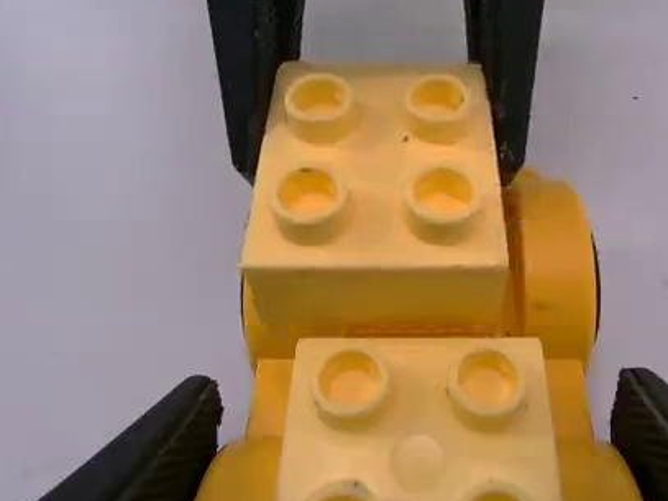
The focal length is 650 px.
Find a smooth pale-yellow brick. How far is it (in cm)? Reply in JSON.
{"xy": [324, 454], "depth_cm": 7.1}
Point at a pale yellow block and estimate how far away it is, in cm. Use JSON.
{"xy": [378, 216], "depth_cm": 8.3}
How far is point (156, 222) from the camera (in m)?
0.14
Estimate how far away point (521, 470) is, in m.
0.07
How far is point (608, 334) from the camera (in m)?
0.13
